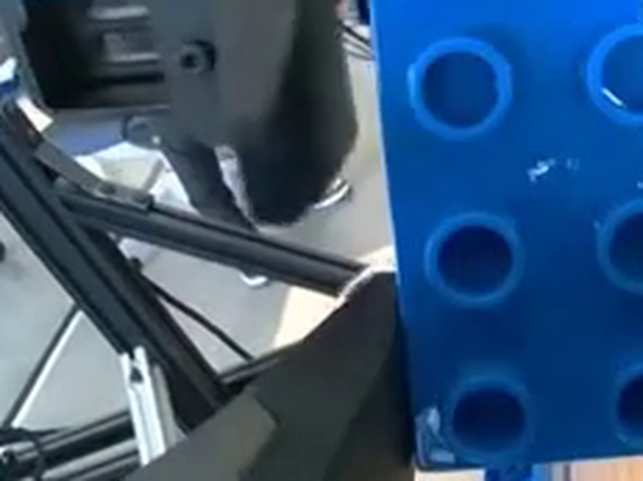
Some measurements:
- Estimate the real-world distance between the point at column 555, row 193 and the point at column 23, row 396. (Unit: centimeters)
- Around 319.8 centimeters, point to point.
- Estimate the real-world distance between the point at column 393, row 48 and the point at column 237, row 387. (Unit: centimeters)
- Around 65.1 centimeters, point to point.
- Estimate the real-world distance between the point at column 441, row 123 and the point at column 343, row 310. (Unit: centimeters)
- Around 2.3 centimeters, point to point.
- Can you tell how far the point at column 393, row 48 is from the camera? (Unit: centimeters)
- I'd say 8.2 centimeters.
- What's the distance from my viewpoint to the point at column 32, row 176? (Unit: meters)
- 0.593 meters.
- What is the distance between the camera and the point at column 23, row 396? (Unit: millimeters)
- Somewhere near 3100 millimeters.
